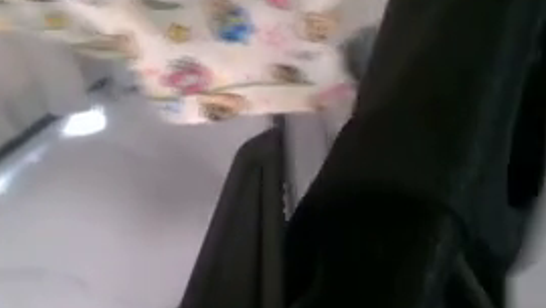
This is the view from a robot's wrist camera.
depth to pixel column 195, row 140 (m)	1.52
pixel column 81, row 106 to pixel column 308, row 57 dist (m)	1.00
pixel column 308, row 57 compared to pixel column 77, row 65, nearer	pixel column 308, row 57
